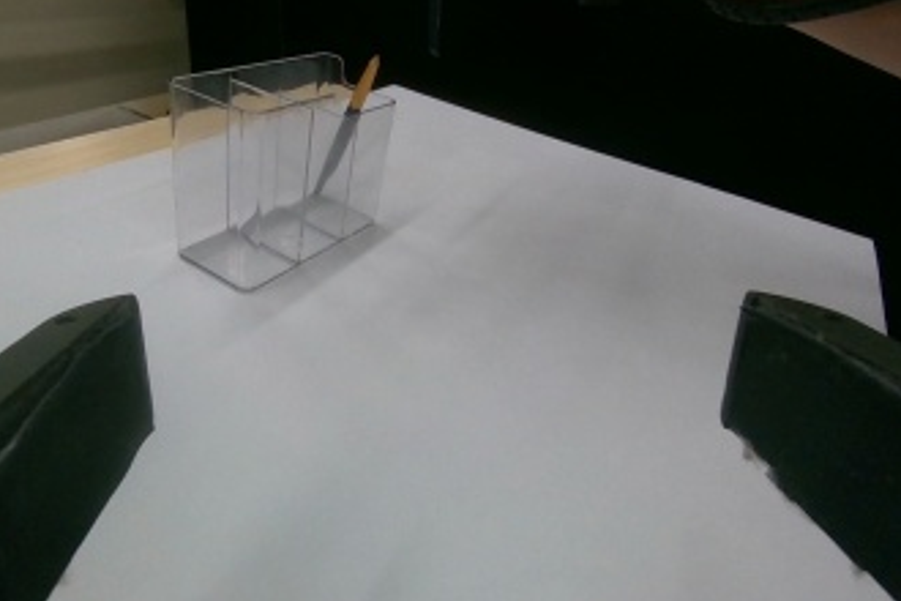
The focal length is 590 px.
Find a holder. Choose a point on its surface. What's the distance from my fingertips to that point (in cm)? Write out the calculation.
Where the fingertips would meet: pixel (427, 315), depth ≈ 11.4 cm
Holder: pixel (277, 154), depth ≈ 29.3 cm
Forward = object depth - fingertip depth = 29.3 - 11.4 = 17.9 cm
Right of the fingertips ≈ -5.9 cm
Down from the fingertips ≈ -6.8 cm
Total distance = √(forward² + right² + down²) = √(17.9² + (-5.9)² + (-6.8)²) = 20.0 cm
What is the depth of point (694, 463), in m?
0.264
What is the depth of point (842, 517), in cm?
6.9
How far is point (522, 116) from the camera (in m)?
1.015
